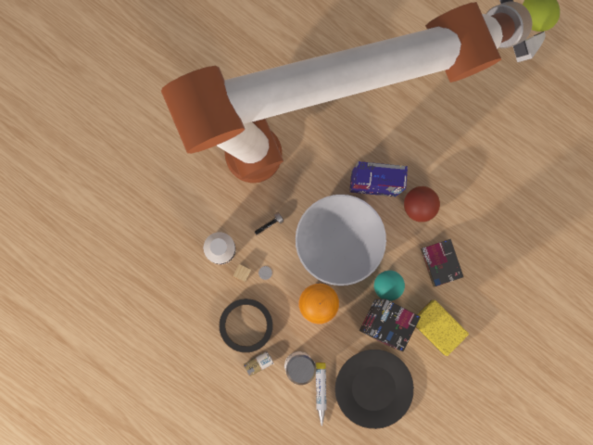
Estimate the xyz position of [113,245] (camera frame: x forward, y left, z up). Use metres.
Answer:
(2.208, 0.339, -0.042)

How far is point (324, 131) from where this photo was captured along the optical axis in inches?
87.88

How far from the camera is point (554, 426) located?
2.209 meters

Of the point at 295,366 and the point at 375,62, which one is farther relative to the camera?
the point at 295,366

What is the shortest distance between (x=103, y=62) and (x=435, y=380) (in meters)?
0.858

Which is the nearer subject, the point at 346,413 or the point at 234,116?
the point at 234,116

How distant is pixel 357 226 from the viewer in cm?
221.6

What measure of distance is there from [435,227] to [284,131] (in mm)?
335

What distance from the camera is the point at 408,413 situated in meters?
2.203

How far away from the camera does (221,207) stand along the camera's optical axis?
221.8cm

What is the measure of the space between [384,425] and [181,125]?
0.892m

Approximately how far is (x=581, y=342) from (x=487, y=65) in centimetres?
73.5

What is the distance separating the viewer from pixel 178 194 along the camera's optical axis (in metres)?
2.217

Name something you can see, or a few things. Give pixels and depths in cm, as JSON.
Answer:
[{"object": "battery", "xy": [258, 363], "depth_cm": 217.5}, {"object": "ball", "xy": [389, 285], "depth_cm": 216.1}]

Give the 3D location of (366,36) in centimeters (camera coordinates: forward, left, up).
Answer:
(224.6, -13.2, 35.0)

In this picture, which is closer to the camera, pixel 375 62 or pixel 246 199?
pixel 375 62

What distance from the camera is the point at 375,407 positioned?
2198mm

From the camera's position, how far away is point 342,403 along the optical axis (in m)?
2.186
